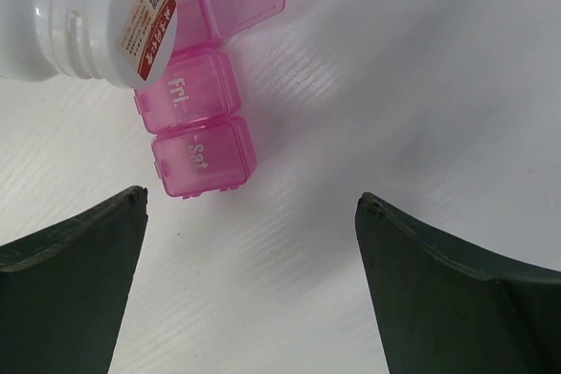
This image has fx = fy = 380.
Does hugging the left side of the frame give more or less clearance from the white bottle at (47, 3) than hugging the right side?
less
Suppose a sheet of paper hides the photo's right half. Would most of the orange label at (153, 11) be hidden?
no
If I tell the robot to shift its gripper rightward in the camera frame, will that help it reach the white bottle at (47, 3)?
no
